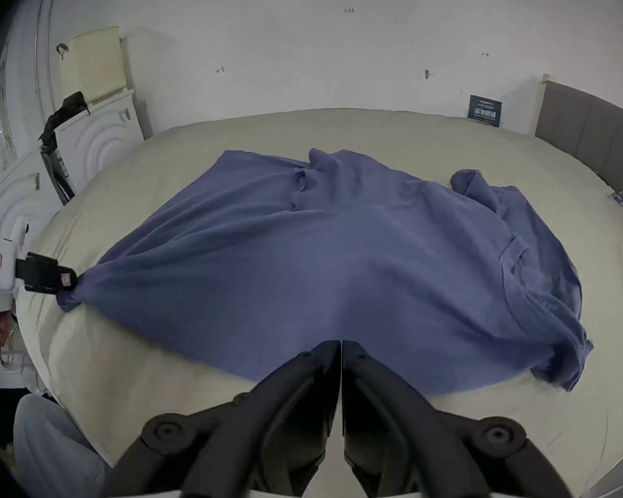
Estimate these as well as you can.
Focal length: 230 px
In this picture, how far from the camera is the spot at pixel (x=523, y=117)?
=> ~62.9 cm
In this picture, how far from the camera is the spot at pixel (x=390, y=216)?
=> ~25.7 cm
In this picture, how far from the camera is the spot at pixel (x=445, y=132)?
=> ~53.1 cm
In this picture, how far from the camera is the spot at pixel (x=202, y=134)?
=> ~74.7 cm
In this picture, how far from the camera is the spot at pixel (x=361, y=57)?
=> ~70.7 cm
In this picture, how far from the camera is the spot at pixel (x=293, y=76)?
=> ~82.1 cm
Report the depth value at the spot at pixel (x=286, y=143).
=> ~49.8 cm
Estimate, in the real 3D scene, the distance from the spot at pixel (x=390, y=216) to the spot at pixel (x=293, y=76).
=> ~93.9 cm
